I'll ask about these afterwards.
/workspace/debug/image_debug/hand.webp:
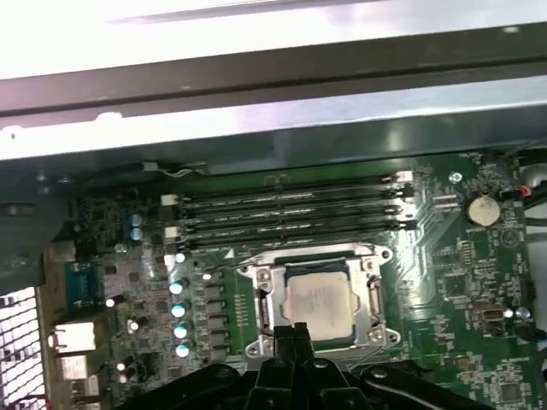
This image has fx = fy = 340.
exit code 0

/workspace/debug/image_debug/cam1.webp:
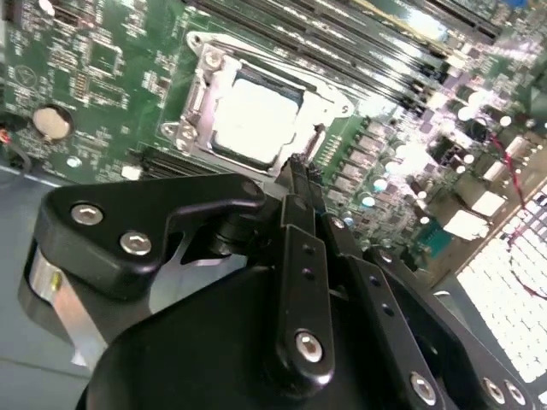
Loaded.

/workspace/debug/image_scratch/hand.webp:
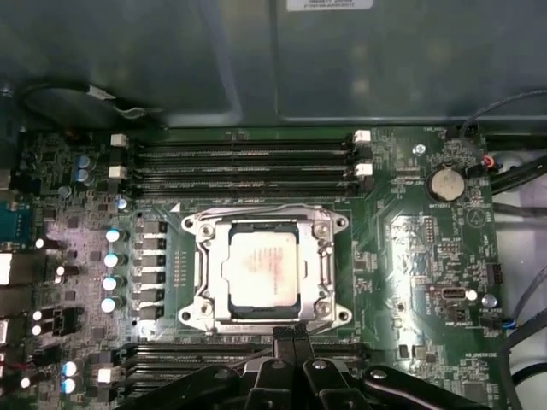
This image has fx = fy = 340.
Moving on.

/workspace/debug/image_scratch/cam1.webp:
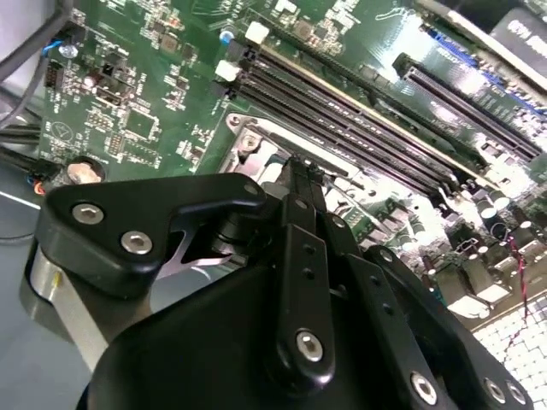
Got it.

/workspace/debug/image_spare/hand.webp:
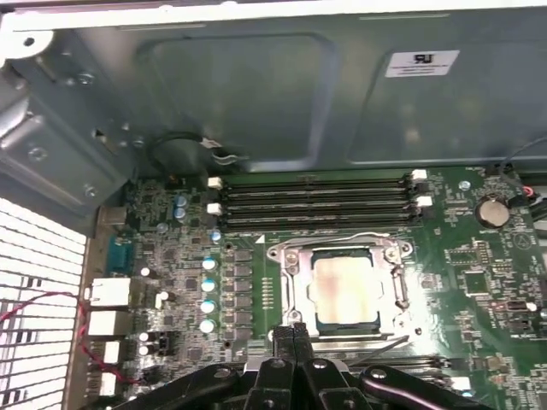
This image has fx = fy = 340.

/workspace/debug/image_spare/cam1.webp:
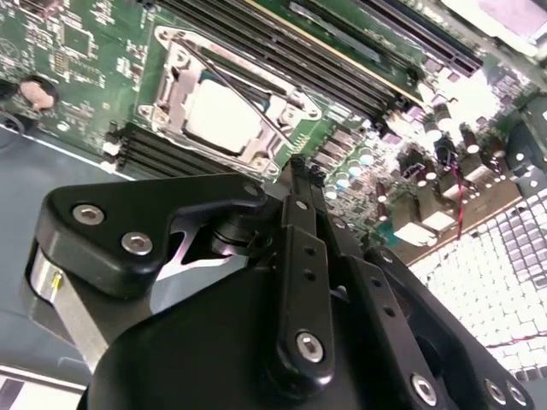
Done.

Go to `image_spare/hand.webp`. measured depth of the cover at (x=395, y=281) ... 0.228 m.
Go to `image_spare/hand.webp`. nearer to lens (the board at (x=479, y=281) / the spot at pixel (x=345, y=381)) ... The spot at pixel (x=345, y=381).
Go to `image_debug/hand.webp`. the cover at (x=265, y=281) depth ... 0.221 m.
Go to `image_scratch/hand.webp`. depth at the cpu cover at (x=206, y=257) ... 0.204 m.
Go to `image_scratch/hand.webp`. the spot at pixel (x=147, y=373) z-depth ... 0.196 m.
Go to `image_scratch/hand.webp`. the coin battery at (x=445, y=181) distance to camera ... 0.207 m.
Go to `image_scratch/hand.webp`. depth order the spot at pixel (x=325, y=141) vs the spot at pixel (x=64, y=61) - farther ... The spot at pixel (x=325, y=141).
